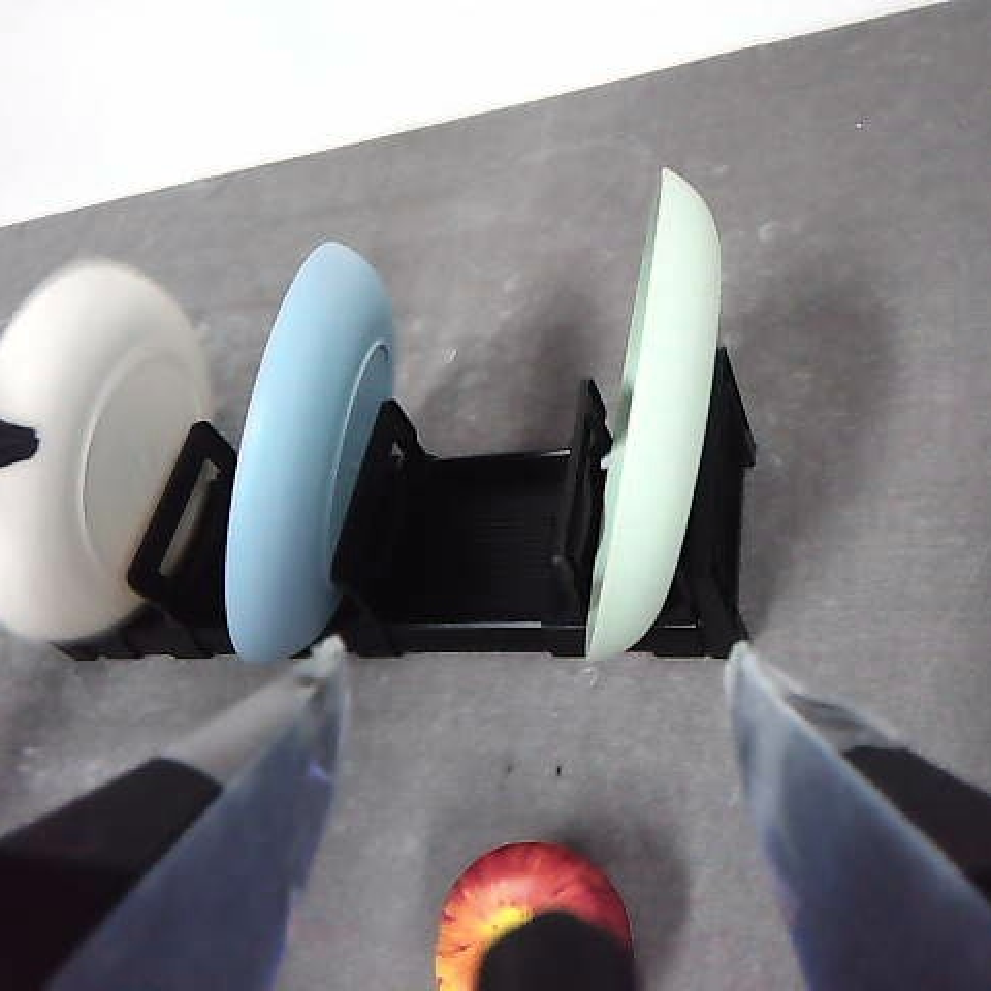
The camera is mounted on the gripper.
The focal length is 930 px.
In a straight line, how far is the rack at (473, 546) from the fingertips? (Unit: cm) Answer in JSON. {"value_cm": 36.6}
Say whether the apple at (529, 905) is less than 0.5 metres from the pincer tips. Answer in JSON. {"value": true}
